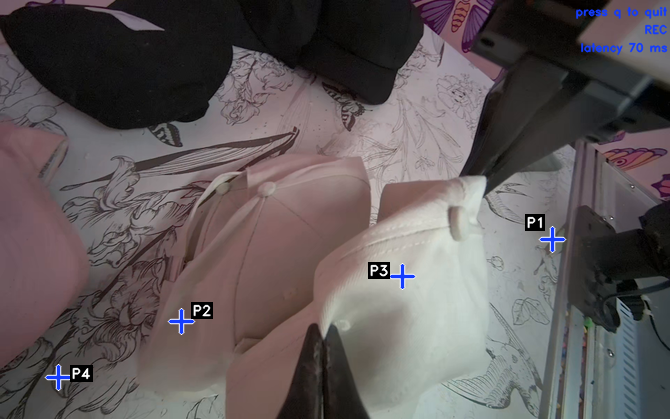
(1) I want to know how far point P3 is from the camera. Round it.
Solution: 0.09 m
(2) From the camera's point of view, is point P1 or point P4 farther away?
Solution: point P1
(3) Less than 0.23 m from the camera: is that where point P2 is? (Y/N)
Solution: Y
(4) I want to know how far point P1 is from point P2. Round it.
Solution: 0.52 m
